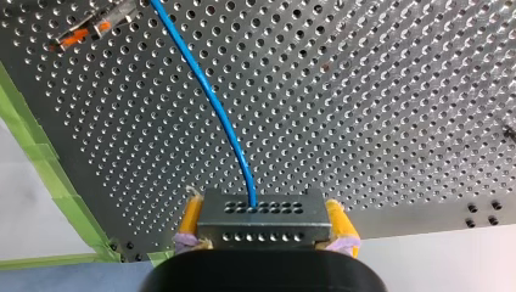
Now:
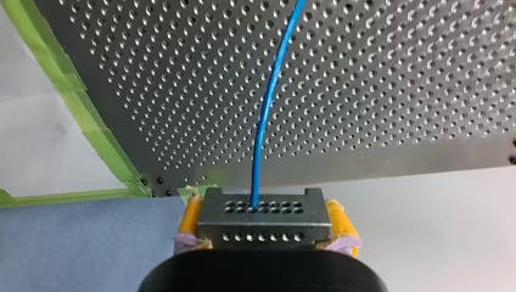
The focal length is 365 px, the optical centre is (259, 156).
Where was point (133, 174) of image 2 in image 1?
[102, 239]
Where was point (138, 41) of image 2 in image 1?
[111, 115]
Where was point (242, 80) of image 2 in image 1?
[213, 150]
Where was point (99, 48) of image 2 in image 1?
[73, 120]
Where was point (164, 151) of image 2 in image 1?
[135, 216]
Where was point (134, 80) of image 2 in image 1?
[107, 150]
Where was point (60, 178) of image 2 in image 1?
[26, 243]
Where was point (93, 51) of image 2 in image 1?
[66, 123]
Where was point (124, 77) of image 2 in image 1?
[97, 146]
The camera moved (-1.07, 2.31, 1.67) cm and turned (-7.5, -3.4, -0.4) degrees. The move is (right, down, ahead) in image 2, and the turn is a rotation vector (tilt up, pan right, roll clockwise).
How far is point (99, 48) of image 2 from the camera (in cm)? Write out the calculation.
In image 1: (73, 120)
Lens distortion: small
With the camera's turn undone = (73, 120) rotated by (7.5, 3.4, 0.4) degrees = (96, 71)
Shift in y = 71 - 48 = 23 px
Pixels from centre = 71 - 156 = -85 px
Depth = (focal length · move down - pixels from centre · move ahead) / shift = (365 · 2.31 - (-85) · 1.67) / 23 = (843.15 - (-141.95)) / 23 = 985.1 / 23 = 42.8 cm
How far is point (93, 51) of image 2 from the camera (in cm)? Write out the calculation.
In image 1: (66, 123)
Lens distortion: small
With the camera's turn undone = (66, 123) rotated by (7.5, 3.4, 0.4) degrees = (90, 74)
Shift in y = 74 - 51 = 23 px
Pixels from centre = 74 - 156 = -82 px
Depth = (focal length · move down - pixels from centre · move ahead) / shift = (365 · 2.31 - (-82) · 1.67) / 23 = (843.15 - (-136.94)) / 23 = 980.09 / 23 = 42.6 cm
